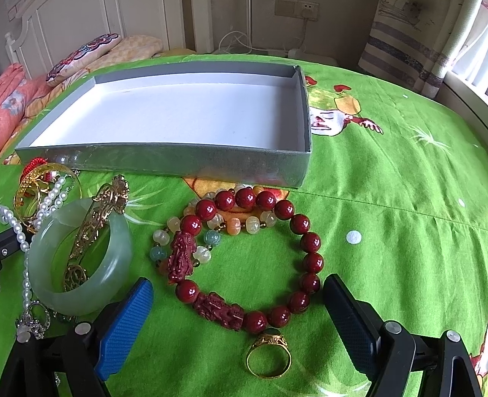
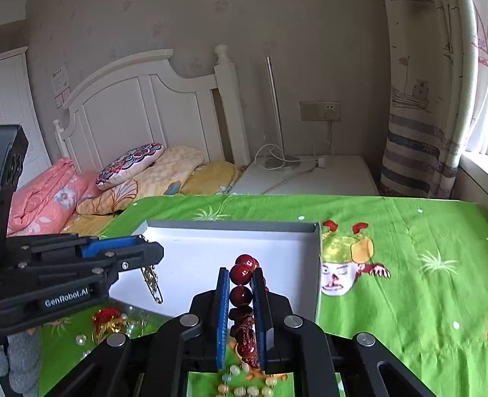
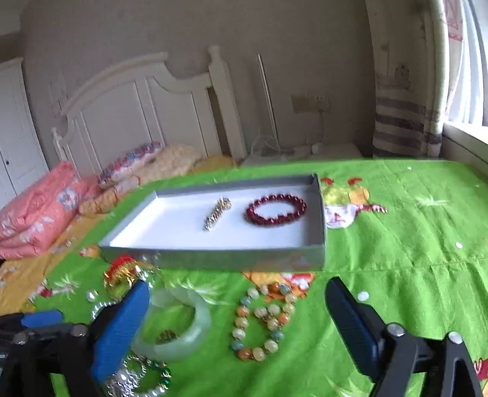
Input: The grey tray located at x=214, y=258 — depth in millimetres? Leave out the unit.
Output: 232
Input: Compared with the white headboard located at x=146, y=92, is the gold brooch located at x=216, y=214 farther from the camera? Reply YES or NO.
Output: NO
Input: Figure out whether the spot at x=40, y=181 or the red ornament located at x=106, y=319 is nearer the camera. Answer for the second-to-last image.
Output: red ornament located at x=106, y=319
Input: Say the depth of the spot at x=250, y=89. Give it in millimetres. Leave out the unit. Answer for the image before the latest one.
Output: 980
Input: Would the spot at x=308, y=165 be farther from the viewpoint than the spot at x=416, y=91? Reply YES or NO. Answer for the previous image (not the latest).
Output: YES
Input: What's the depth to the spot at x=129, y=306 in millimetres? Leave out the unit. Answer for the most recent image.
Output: 78
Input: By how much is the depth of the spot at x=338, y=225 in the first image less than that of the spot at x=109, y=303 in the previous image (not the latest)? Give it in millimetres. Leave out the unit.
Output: 102
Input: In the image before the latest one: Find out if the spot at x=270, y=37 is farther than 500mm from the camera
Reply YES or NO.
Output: YES
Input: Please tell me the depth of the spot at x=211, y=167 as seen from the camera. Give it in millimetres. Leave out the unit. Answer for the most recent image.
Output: 1060
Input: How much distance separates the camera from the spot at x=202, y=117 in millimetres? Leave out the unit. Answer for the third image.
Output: 1119
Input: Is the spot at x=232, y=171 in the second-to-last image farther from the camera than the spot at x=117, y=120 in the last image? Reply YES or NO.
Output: NO
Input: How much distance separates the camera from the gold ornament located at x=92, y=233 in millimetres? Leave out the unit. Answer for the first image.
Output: 116
